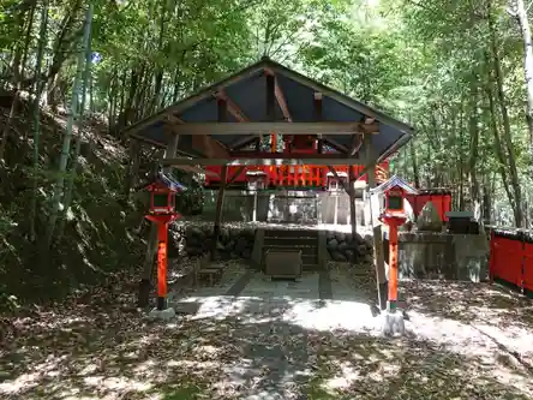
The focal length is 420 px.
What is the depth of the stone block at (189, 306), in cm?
649.4
